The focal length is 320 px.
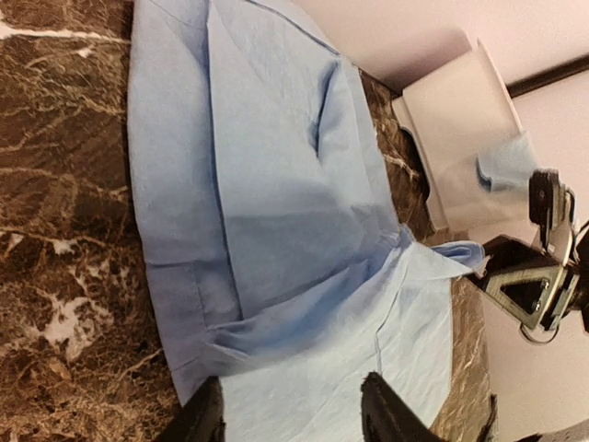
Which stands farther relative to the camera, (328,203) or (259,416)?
(328,203)

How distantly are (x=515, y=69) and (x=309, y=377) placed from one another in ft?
2.30

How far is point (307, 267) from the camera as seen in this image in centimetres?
18.8

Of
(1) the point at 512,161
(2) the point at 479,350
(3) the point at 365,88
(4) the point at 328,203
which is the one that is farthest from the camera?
(2) the point at 479,350

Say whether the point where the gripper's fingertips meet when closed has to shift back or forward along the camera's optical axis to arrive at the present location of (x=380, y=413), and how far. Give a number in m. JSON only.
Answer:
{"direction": "back", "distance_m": 0.021}

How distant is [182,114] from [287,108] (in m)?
0.09

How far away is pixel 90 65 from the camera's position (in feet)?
0.46

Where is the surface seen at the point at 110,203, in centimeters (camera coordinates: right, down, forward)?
(-8.6, -0.9, 13.8)

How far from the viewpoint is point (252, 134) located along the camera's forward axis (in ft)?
0.59

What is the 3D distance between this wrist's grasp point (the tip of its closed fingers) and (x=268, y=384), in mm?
66

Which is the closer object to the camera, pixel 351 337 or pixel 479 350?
pixel 351 337

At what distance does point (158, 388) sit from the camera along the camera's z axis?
0.429 feet

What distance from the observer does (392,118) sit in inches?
17.20

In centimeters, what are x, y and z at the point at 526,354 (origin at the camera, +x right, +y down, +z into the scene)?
(58.8, 32.2, 57.0)

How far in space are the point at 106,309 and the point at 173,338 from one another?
0.04 meters

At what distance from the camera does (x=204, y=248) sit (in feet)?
0.51

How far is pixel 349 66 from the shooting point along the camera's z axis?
32.2 cm

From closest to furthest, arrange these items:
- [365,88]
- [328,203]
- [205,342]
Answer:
[205,342] < [328,203] < [365,88]

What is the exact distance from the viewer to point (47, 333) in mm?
102

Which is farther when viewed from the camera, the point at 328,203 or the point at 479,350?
the point at 479,350

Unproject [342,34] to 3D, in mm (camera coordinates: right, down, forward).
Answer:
(73, -243, 356)

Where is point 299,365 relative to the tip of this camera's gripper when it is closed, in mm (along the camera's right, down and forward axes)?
(5, 24, 69)

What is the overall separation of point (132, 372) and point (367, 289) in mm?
152

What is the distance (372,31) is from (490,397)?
84.6cm

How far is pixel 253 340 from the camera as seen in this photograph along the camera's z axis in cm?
15.1

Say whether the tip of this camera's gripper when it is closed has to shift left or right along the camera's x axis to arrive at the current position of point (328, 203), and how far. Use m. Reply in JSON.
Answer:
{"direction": "right", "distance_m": 0.025}

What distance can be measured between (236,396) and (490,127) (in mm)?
413
